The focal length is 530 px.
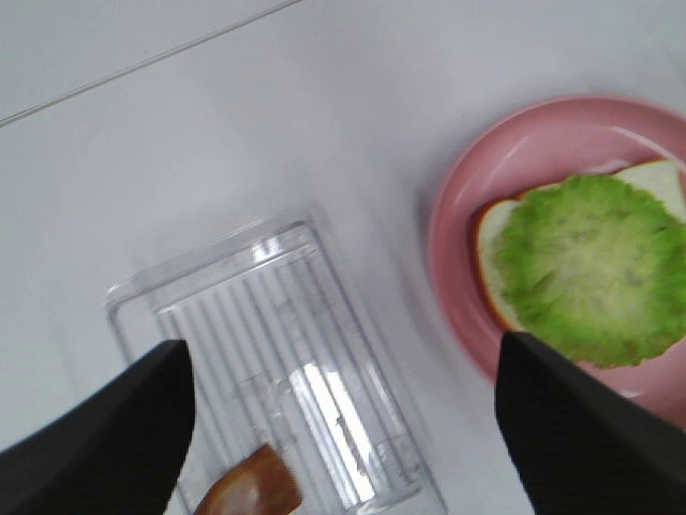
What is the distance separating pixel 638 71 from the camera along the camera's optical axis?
14.48 inches

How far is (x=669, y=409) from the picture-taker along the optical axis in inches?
12.39

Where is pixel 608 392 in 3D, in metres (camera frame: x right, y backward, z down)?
(0.045, -0.091, 0.027)

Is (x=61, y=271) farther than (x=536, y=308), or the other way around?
(x=61, y=271)

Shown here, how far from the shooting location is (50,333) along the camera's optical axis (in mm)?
362

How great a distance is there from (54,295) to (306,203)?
0.602ft

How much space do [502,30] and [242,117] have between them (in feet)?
0.64

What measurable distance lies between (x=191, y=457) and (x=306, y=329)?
109 millimetres

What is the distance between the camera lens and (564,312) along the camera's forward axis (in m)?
0.32

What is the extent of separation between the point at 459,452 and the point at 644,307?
141mm

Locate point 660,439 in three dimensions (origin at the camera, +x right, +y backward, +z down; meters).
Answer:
(0.045, -0.076, 0.029)

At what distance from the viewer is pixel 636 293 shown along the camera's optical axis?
31.5cm

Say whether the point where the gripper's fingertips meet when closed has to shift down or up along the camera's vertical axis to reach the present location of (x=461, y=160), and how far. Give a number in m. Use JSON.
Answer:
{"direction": "up", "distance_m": 0.078}

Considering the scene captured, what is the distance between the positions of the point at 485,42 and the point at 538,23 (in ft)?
0.13

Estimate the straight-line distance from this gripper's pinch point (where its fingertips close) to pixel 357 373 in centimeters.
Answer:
23.2

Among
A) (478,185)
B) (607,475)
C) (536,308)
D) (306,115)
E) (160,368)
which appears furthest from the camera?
(306,115)

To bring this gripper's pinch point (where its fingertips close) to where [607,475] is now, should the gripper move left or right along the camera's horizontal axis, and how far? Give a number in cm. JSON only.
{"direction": "right", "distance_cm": 3.8}

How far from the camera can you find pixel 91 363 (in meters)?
0.36

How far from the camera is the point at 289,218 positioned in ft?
1.20

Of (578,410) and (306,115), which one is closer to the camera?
(578,410)

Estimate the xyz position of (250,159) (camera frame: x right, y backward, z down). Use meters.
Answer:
(-0.064, -0.373, -0.053)

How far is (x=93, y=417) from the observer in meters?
0.08

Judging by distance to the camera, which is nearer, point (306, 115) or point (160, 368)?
point (160, 368)

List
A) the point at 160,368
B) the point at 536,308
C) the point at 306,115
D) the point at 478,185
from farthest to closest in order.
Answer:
the point at 306,115 → the point at 478,185 → the point at 536,308 → the point at 160,368

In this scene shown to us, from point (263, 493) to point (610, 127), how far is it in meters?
0.32

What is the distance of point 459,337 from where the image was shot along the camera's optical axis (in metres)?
0.32

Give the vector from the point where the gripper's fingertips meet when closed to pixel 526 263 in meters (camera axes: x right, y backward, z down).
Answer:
(0.112, -0.200, -0.014)
